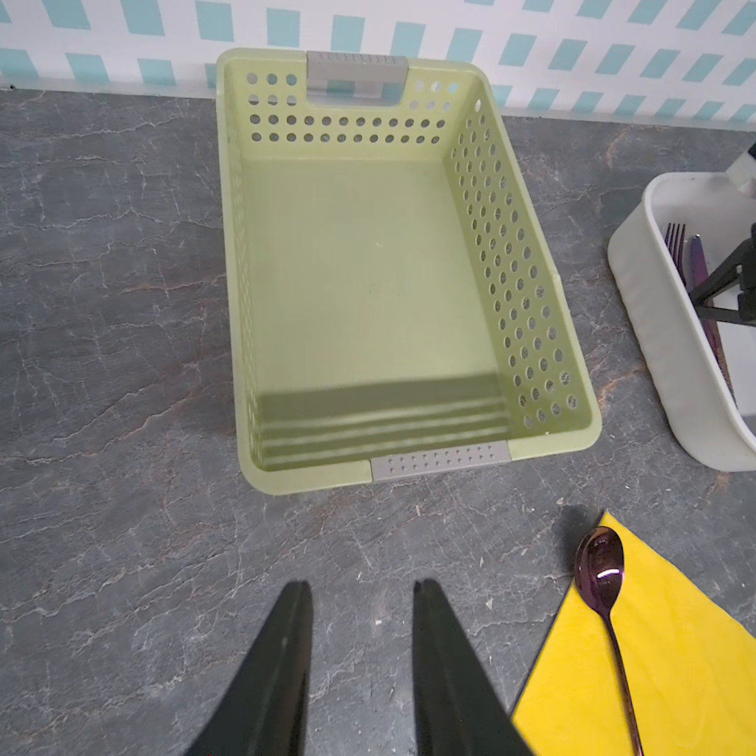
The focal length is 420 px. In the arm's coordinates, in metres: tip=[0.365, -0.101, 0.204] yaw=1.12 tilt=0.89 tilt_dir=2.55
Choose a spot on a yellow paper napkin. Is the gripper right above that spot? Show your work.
Yellow paper napkin: pixel (697, 668)
Where the gripper would land: (306, 578)
Offset right in the image ~ 0.270 m
Offset up in the image ~ -0.058 m
Image right, in the arm's axes = (cos(yaw), sin(yaw)) = (cos(1.12), sin(1.12)) = (0.436, 0.900)
Image up, in the arm's axes = (-sin(yaw), cos(yaw)) = (-0.900, 0.436)
Move = offset right * image right + offset up * image up = 0.270 * (0.436, 0.900) + (-0.058) * (-0.900, 0.436) = (0.170, 0.218) m
Goal = tip + move = (0.365, -0.101) + (0.170, 0.218) = (0.535, 0.117) m
Distance to move = sqrt(0.170**2 + 0.218**2) = 0.276 m
Lined up (within 0.02 m)? 0.276 >= 0.02, so no
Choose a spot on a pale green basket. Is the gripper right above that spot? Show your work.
Pale green basket: pixel (493, 249)
Where the gripper would land: (306, 578)
Offset right in the image ~ 0.139 m
Offset up in the image ~ 0.223 m
Image right, in the arm's axes = (cos(yaw), sin(yaw)) = (cos(1.12), sin(1.12)) = (0.436, 0.900)
Image up, in the arm's axes = (-sin(yaw), cos(yaw)) = (-0.900, 0.436)
Move = offset right * image right + offset up * image up = 0.139 * (0.436, 0.900) + 0.223 * (-0.900, 0.436) = (-0.140, 0.222) m
Goal = tip + move = (0.365, -0.101) + (-0.140, 0.222) = (0.225, 0.121) m
Distance to move = sqrt((-0.140)**2 + 0.222**2) = 0.262 m
Lined up (within 0.02 m)? 0.262 >= 0.02, so no
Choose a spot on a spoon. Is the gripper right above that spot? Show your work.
Spoon: pixel (599, 567)
Where the gripper would land: (306, 578)
Offset right in the image ~ 0.197 m
Offset up in the image ~ 0.003 m
Image right, in the arm's axes = (cos(yaw), sin(yaw)) = (cos(1.12), sin(1.12)) = (0.436, 0.900)
Image up, in the arm's axes = (-sin(yaw), cos(yaw)) = (-0.900, 0.436)
Move = offset right * image right + offset up * image up = 0.197 * (0.436, 0.900) + 0.003 * (-0.900, 0.436) = (0.083, 0.179) m
Goal = tip + move = (0.365, -0.101) + (0.083, 0.179) = (0.448, 0.078) m
Distance to move = sqrt(0.083**2 + 0.179**2) = 0.197 m
Lined up (within 0.02 m)? 0.197 >= 0.02, so no
